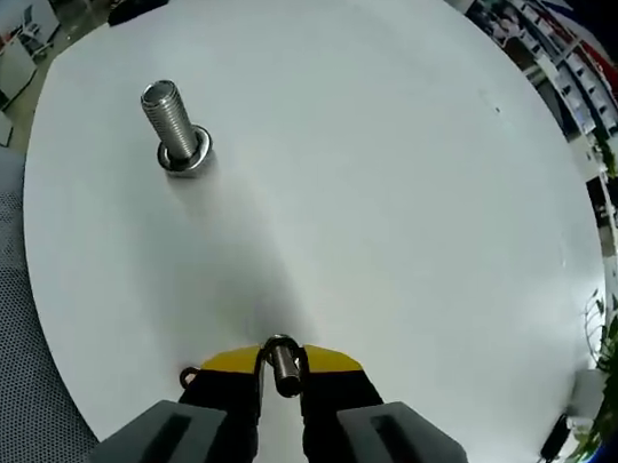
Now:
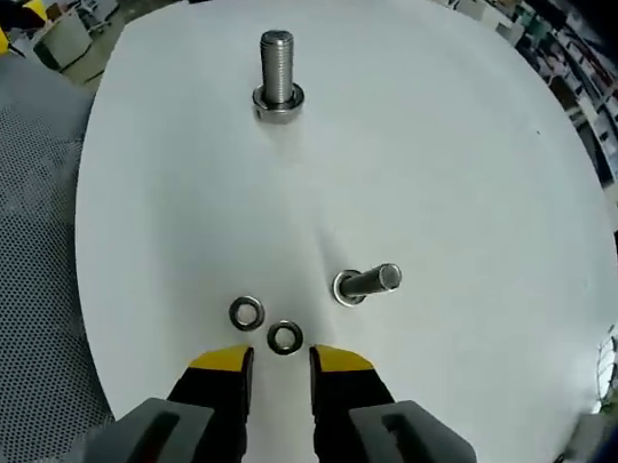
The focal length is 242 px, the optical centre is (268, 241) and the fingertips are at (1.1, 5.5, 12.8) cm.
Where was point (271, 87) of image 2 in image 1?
[172, 144]
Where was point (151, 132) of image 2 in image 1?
[77, 203]
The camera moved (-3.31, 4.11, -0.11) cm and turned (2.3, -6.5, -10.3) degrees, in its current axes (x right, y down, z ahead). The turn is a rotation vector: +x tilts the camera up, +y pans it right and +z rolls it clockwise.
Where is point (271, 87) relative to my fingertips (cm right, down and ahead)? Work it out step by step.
Same point in image 1: (172, 144)
Lens distortion: too large to triangulate
Depth by eye ≈ 13.5 cm
Right of the camera ≈ 0.2 cm
Down from the camera ≈ -10.1 cm
From the fingertips = (right, down, depth) - fingertips = (0.2, -10.1, 13.5) - (1.1, 5.5, 12.8) = (-0.9, -15.6, 0.7) cm
Between the fingers? no
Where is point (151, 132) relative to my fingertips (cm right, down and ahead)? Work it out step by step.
Same point in image 1: (77, 203)
Lens distortion: noticeable, but triangulation still works here
With the camera's turn undone = (77, 203) rotated by (-2.3, 6.5, 10.3) degrees = (127, 187)
Shift in y = 187 - 132 = 55 px
Pixels from centre = 187 - 241 = -54 px
Depth = (focal length × move down - pixels from centre × move ahead) / shift = (242 × 4.11 - (-54) × (-0.11)) / 55 = (994.62 - 5.94) / 55 = 988.68 / 55 = 18.0 cm
Right of the camera ≈ -10.3 cm
Down from the camera ≈ -9.7 cm
From the fingertips = (right, down, depth) - fingertips = (-10.3, -9.7, 18.0) - (1.1, 5.5, 12.8) = (-11.4, -15.2, 5.2) cm
Between the fingers? no
